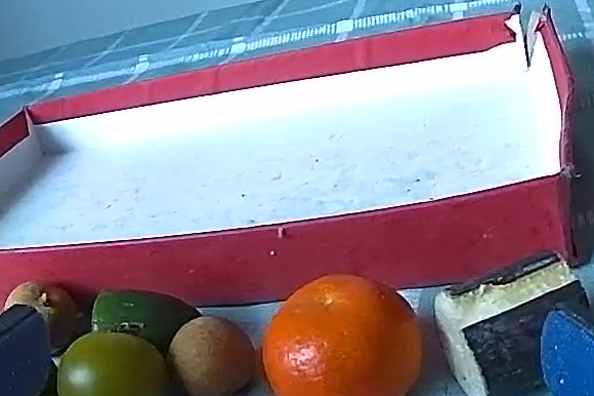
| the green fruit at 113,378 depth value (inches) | 8.0 |
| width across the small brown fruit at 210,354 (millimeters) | 24 |
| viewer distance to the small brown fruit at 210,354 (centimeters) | 21.4 |
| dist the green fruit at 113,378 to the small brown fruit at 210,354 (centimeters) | 2.9 |
